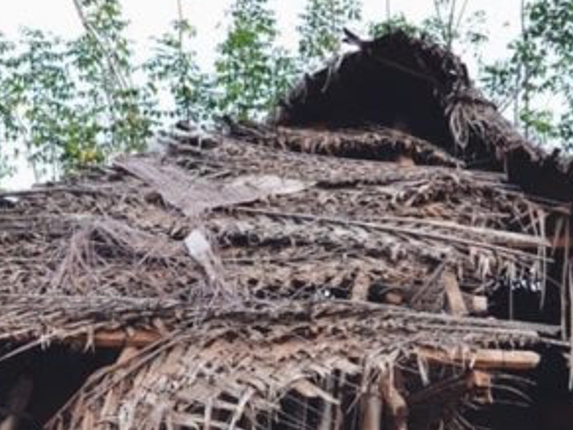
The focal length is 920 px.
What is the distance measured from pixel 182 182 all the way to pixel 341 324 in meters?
3.04

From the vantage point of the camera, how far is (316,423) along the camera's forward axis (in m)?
5.39

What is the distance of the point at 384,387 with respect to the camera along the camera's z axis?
4518 mm

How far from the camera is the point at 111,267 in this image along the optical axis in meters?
5.69

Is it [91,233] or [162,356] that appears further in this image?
[91,233]

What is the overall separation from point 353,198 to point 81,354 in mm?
2398

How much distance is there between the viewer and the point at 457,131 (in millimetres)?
8373

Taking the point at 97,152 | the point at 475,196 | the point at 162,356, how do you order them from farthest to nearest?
the point at 97,152
the point at 475,196
the point at 162,356

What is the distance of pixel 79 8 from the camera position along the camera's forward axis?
14.8 m

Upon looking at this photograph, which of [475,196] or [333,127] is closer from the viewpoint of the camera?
[475,196]

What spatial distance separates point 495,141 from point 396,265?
2.63 meters

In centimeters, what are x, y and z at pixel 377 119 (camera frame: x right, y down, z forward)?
(97, -99, 991)

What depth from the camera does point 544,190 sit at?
7640 millimetres

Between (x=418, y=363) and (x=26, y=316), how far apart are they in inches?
79.3

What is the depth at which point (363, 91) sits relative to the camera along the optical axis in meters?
9.68

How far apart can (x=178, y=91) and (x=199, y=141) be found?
6940mm

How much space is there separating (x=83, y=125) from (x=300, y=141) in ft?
23.6

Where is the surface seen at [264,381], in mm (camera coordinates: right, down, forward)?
(-97, 748, 4057)

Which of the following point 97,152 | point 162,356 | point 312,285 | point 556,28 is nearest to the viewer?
point 162,356

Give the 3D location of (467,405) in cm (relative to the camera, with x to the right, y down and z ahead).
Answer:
(114, 119, 561)

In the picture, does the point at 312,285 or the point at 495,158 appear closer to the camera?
the point at 312,285

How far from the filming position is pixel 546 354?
883 cm

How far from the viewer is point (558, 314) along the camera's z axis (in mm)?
8694
